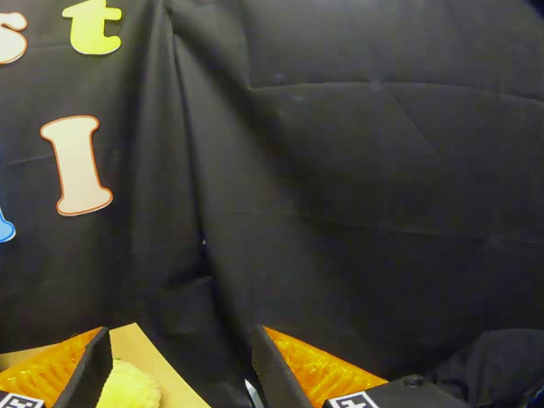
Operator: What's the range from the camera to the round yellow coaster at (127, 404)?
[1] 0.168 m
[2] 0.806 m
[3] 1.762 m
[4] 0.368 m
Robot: 4
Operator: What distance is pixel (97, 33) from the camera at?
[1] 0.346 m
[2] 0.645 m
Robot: 2
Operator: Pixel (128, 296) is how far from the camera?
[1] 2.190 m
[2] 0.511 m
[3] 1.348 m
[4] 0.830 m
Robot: 4
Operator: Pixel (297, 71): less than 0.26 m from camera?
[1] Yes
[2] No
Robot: 2
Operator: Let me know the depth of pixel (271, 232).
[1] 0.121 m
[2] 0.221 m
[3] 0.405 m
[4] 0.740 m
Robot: 4
